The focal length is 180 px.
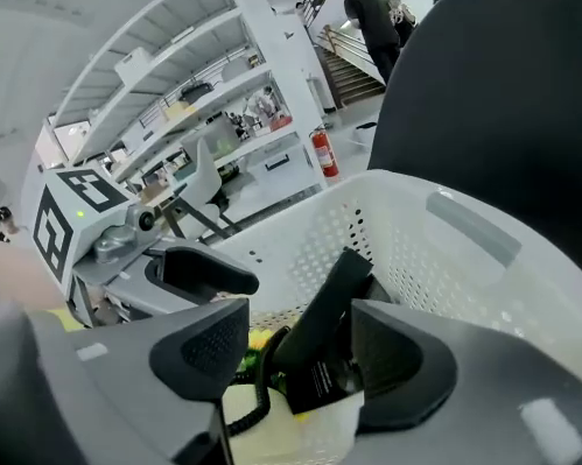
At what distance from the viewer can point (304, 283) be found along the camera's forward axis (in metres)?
0.262

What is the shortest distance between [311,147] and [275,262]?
1103 mm

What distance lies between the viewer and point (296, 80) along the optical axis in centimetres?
106.6

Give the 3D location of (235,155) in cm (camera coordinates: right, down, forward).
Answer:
(-38.3, -51.3, 109.5)

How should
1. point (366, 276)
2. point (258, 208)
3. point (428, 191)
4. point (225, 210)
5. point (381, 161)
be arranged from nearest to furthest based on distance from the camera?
point (428, 191)
point (381, 161)
point (366, 276)
point (258, 208)
point (225, 210)

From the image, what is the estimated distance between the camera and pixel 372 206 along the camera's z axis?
202 millimetres

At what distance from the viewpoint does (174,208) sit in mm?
706

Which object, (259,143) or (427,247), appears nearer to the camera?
(427,247)

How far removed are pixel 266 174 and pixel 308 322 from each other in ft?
3.603

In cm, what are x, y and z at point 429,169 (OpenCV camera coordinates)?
(12.2, -5.3, 12.4)

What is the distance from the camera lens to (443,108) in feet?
0.302

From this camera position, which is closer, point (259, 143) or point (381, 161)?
point (381, 161)

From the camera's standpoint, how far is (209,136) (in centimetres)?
101.8

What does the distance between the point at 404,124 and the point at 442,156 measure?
5.5 cm

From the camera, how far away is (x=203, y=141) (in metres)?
0.807

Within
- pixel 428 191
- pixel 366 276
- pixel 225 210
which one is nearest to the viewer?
pixel 428 191

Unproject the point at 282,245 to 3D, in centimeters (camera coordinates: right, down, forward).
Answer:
(-1.0, 1.6, 22.0)

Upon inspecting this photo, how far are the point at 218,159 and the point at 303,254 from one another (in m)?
1.143

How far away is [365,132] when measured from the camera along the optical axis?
1462 millimetres

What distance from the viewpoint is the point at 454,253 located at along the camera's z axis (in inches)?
4.29

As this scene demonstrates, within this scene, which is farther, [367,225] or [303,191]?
[303,191]

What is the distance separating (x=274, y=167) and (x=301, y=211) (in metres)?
1.032

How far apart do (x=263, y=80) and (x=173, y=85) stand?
2.934ft
